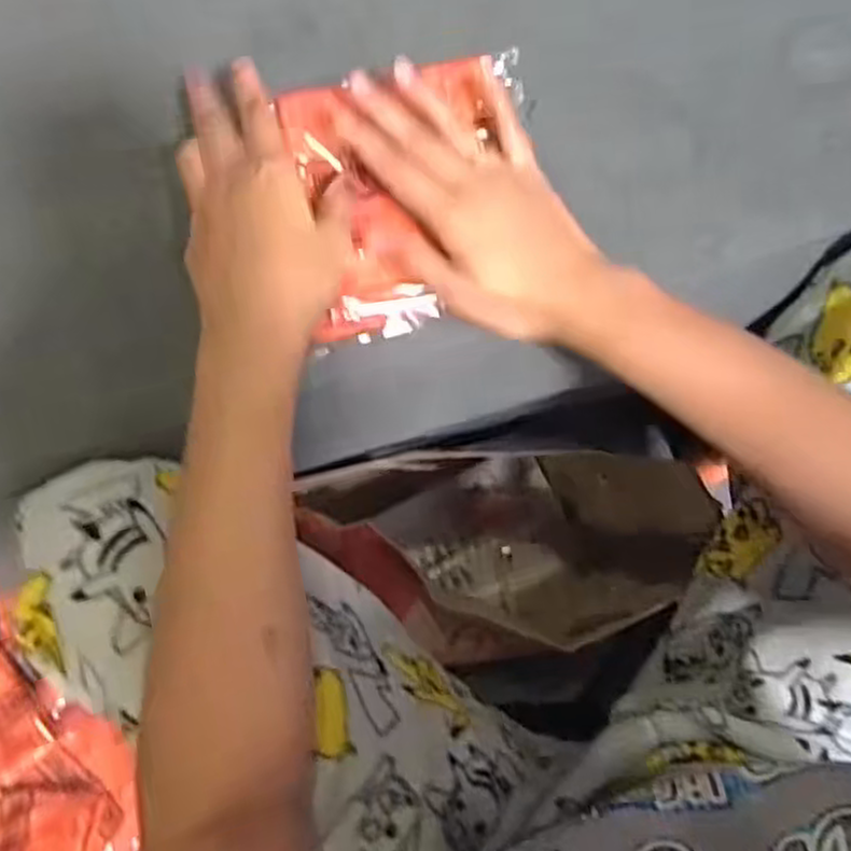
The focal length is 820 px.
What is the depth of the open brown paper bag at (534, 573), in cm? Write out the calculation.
Edges: (297, 537), (718, 522)
True span ≈ 37.3 cm
Span in pixels = sqrt((718 - 297)^2 + (537 - 522)^2) = 421 px
Depth = focal length * true span / span in pixels = 820 * 37.3 / 421 = 72.7 cm
